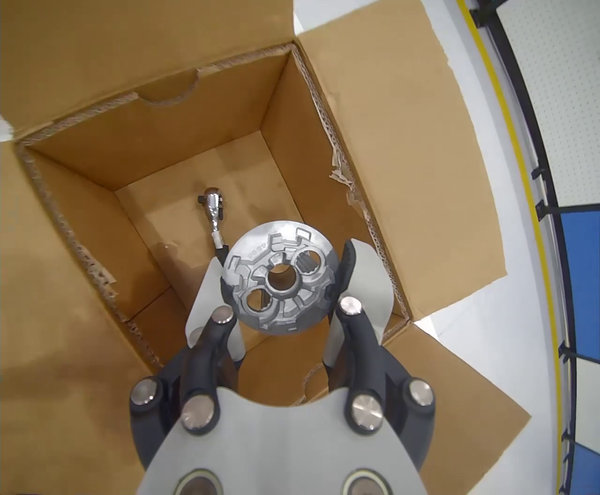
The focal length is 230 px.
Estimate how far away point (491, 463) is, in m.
0.139
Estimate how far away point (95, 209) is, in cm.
21.4
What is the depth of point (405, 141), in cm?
21.1
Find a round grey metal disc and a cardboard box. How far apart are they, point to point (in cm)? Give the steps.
Round grey metal disc: at (296, 306), depth: about 10.6 cm
Cardboard box: at (132, 107), depth: about 16.4 cm
Gap across the image: about 18.6 cm
Depth gap = 16.4 - 10.6 = 5.8 cm
Straight-line distance = sqrt(gap across the image^2 + depth gap^2) = sqrt(18.6^2 + 5.8^2) = 19.5 cm
